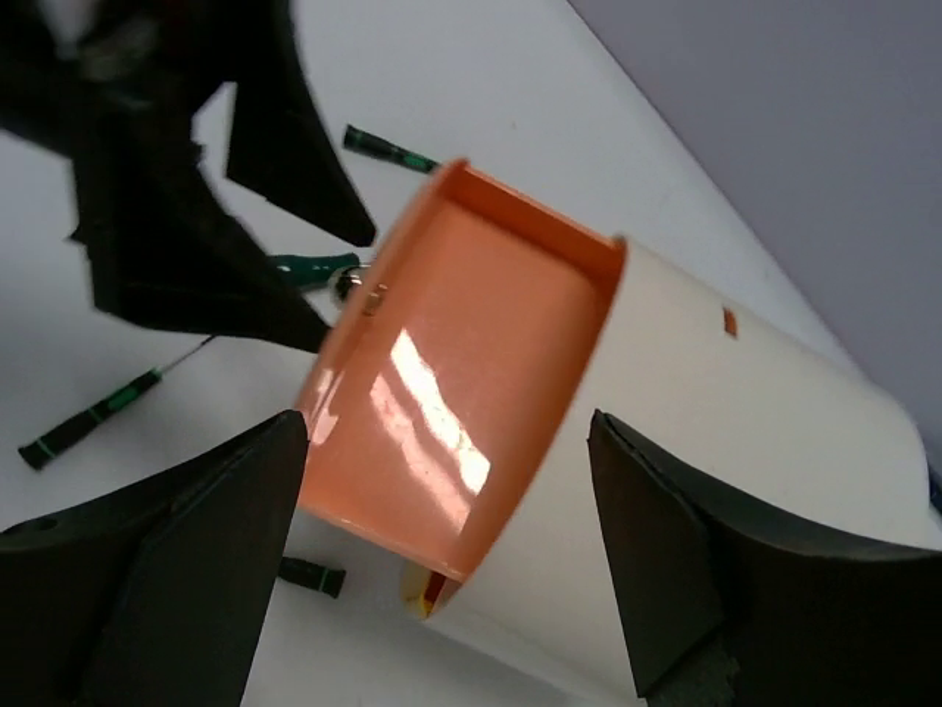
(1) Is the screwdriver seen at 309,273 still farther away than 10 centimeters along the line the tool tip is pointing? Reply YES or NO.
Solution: YES
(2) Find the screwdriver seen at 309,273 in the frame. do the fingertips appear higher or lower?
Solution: Lower
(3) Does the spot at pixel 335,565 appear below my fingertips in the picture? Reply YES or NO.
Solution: YES
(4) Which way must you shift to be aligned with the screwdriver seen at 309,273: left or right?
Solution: Left
